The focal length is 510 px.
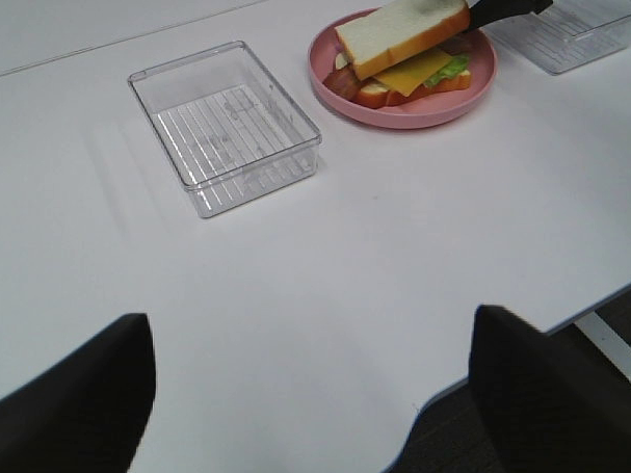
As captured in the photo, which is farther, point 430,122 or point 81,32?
point 81,32

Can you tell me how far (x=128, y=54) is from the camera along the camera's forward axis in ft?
2.09

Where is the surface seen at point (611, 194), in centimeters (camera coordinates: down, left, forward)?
(-3.8, -26.9, 47.3)

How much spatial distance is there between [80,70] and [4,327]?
13.83 inches

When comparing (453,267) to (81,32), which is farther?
(81,32)

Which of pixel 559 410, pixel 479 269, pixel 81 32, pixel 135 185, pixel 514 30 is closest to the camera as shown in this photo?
pixel 559 410

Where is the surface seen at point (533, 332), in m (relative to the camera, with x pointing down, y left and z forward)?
(0.019, -0.043, 0.105)

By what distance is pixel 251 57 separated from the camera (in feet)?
1.78

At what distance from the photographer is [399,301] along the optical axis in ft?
1.34

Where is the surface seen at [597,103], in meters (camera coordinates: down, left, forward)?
(-0.143, -0.303, 0.554)

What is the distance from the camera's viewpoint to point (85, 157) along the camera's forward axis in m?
0.52

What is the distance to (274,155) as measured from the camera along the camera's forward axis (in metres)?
0.45

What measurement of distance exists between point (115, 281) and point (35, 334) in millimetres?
69

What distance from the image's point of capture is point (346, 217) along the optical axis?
18.29 inches

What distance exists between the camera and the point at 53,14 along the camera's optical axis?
70.6 cm

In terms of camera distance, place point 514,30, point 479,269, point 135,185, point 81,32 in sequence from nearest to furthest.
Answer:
point 479,269
point 135,185
point 514,30
point 81,32

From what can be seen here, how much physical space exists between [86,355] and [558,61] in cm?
63.2

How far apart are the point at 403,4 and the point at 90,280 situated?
1.431 ft

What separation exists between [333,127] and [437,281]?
211mm

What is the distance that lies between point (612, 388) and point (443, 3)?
0.54 meters

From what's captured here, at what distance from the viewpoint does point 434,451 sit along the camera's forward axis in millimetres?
1057

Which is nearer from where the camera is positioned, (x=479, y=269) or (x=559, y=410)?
(x=559, y=410)

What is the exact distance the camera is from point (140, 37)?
661 mm
